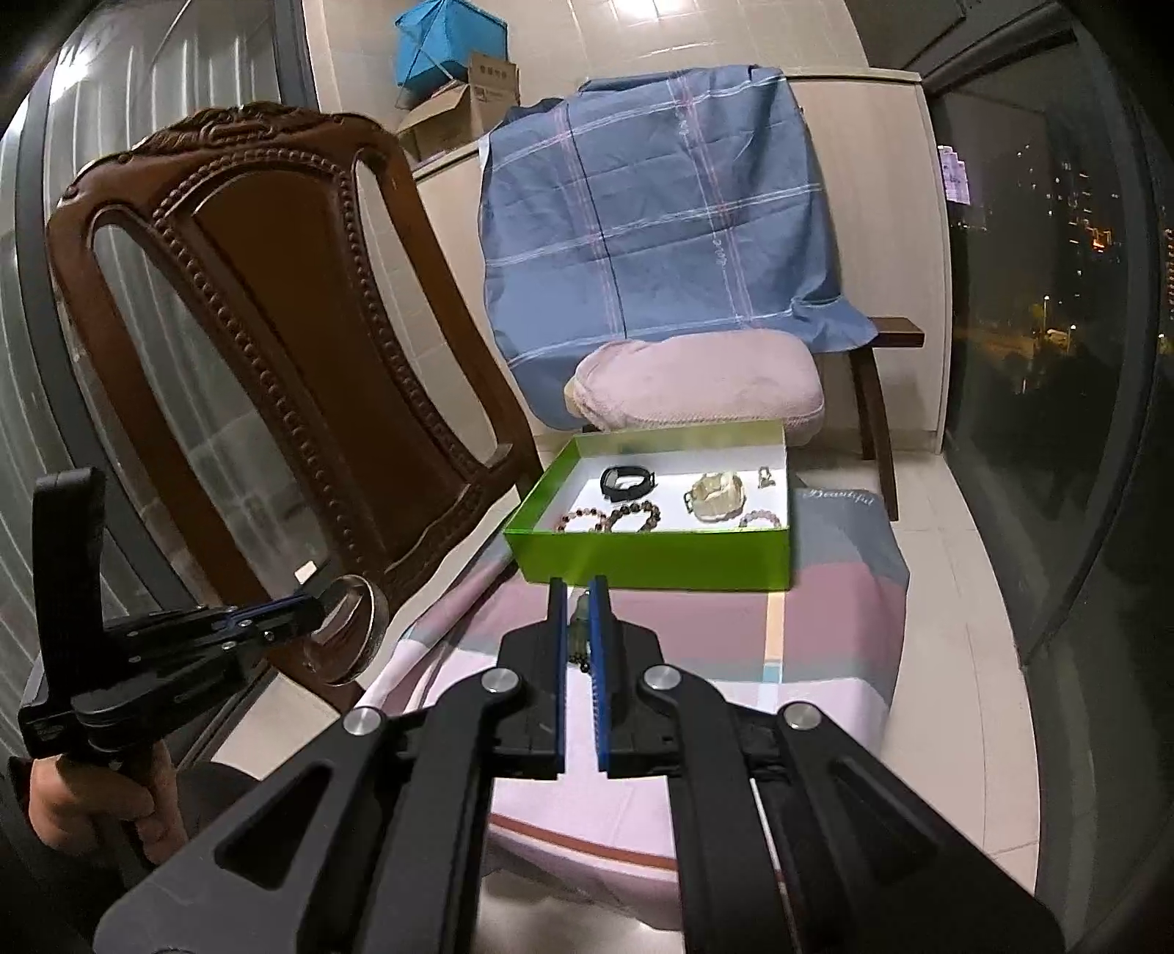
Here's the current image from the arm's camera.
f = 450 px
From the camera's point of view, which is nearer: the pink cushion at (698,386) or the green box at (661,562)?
green box

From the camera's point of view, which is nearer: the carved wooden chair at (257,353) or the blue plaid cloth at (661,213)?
carved wooden chair

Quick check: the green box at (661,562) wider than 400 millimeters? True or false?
False

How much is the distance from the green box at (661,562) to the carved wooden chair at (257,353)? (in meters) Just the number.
0.398

